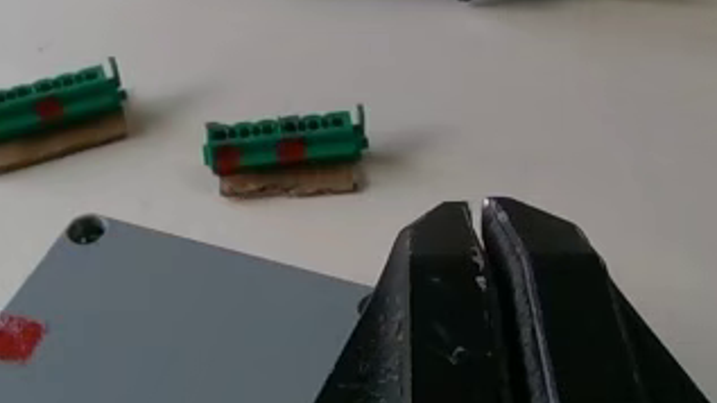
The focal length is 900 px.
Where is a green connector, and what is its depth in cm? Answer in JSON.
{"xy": [39, 107], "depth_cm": 26.8}
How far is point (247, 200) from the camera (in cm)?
26.4
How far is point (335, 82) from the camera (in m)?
0.304
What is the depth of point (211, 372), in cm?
15.8
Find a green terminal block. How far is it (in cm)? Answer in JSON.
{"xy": [326, 136], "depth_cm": 26.5}
